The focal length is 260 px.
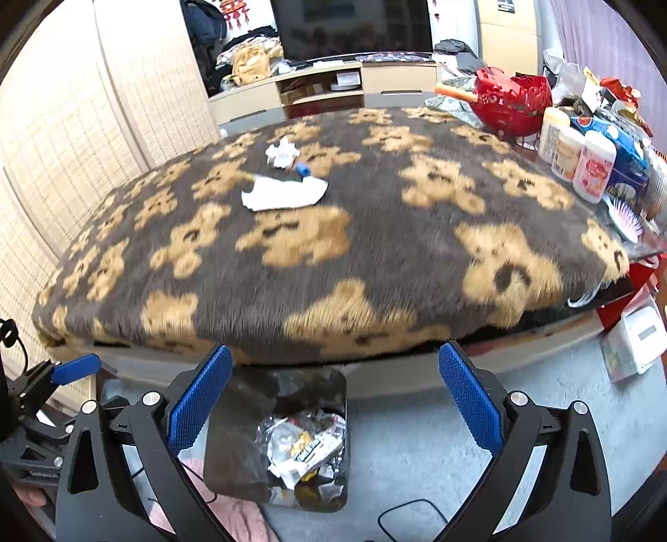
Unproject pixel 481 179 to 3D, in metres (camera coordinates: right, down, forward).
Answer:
(0.184, -0.116, 0.263)

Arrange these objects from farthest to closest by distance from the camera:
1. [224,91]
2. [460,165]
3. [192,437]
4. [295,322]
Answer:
[224,91], [460,165], [295,322], [192,437]

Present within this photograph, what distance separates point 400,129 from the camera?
0.40 meters

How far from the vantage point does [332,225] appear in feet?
0.81

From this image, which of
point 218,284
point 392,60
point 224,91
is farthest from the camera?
point 224,91

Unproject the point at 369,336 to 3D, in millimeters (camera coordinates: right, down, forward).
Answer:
(31, 51, 207)

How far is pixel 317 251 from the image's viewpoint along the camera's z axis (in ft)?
0.75

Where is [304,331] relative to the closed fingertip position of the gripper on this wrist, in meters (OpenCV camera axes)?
(-0.023, 0.008, 0.067)

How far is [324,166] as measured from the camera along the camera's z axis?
33.2 centimetres

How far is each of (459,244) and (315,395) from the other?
384 millimetres

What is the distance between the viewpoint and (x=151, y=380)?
514 millimetres

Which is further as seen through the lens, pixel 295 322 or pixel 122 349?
pixel 122 349

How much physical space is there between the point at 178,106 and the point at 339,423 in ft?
4.03

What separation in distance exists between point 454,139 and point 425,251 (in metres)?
0.28

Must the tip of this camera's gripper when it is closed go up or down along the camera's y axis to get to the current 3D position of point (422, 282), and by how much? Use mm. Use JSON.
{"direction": "up", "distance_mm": 30}

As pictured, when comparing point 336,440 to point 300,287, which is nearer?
point 300,287

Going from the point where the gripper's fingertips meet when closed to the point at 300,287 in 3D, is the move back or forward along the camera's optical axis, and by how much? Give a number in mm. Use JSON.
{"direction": "forward", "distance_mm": 76}

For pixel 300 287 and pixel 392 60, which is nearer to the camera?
pixel 300 287

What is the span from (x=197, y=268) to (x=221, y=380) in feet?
0.60

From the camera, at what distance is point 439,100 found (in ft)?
3.99

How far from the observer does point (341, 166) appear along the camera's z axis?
12.78 inches

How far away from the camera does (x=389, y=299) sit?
0.19 meters

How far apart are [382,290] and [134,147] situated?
37.98 inches

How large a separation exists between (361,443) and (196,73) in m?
1.48

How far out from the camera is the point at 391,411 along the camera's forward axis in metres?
0.47

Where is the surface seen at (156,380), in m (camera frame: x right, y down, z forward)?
(-0.453, 0.274, 0.502)

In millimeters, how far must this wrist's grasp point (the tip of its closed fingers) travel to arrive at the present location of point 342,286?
74
